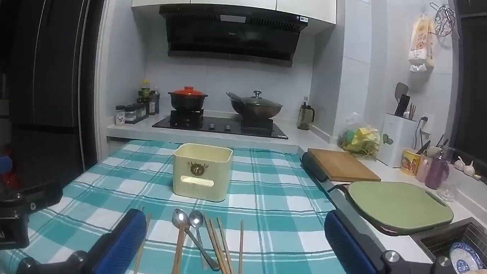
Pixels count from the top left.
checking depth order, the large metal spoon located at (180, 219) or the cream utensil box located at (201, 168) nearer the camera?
The large metal spoon.
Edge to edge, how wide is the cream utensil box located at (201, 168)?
162 millimetres.
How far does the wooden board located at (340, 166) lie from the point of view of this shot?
743 millimetres.
